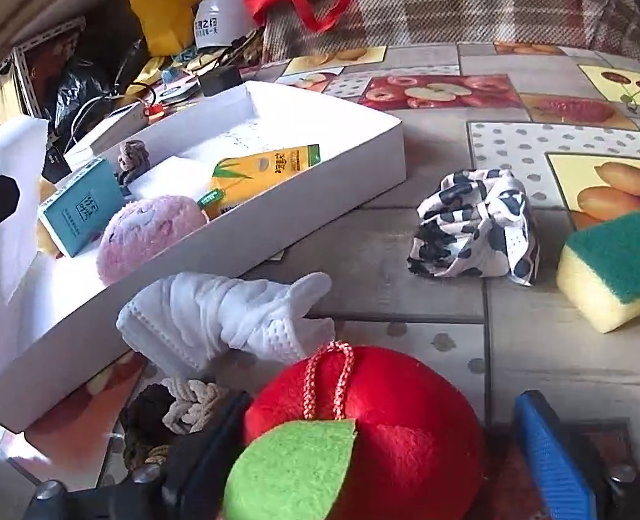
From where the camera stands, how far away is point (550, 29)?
1.571ft

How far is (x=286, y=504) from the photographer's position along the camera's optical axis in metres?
0.06

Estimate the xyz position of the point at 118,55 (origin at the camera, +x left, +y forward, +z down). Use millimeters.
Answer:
(610, 905, -596)

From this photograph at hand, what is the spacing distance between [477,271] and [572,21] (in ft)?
1.95

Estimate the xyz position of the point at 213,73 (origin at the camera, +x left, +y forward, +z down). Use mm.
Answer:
(175, 539, -289)

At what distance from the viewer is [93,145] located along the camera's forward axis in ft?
1.40

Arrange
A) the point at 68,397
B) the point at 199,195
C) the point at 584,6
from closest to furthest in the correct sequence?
the point at 68,397 < the point at 199,195 < the point at 584,6

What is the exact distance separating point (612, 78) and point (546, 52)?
0.380 ft

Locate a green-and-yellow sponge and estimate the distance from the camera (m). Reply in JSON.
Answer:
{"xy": [625, 270], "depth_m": 0.118}

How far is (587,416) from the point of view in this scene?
0.10m

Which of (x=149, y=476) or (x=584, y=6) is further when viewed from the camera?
(x=584, y=6)

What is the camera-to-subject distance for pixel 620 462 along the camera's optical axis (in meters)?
0.09

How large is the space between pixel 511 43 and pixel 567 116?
0.909 ft

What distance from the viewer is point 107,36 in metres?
0.95

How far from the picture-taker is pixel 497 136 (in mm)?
266

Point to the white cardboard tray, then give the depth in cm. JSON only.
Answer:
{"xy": [289, 204], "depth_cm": 19.9}

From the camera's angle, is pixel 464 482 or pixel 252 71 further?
pixel 252 71

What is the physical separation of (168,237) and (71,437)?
116mm

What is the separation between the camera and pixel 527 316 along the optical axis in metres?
0.15
